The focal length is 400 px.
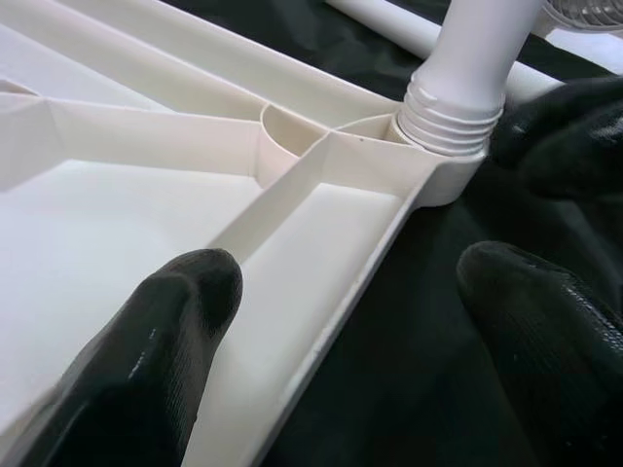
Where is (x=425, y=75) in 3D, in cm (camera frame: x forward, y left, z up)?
(18.2, -5.1, 7.3)

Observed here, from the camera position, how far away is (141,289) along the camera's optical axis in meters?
0.07

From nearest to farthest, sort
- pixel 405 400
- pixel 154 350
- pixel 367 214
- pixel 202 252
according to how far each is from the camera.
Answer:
pixel 154 350, pixel 202 252, pixel 405 400, pixel 367 214

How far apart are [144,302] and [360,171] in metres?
0.14

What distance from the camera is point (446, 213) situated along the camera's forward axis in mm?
224

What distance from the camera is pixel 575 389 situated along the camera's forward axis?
0.198ft

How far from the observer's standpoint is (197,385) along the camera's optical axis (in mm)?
75

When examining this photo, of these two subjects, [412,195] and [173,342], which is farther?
[412,195]

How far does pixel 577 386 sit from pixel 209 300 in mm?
66

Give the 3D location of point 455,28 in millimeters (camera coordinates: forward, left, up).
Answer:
(167, -59, 87)

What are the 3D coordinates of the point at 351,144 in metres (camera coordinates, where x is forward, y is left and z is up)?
(0.190, -0.017, 0.043)

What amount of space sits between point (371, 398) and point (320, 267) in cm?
5.4

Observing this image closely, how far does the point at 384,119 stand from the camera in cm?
20.2

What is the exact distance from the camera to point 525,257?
0.08 metres

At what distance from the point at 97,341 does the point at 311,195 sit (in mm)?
140

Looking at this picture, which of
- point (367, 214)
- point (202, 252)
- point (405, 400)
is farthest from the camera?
point (367, 214)

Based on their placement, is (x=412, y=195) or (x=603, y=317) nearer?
(x=603, y=317)

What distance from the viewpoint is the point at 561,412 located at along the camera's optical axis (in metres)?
0.06

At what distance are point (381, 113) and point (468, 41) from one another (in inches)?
2.30

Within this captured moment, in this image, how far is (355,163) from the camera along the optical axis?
19.4 centimetres

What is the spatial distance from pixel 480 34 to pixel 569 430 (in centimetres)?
15.3

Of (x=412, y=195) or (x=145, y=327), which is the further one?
(x=412, y=195)

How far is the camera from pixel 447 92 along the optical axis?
0.578ft
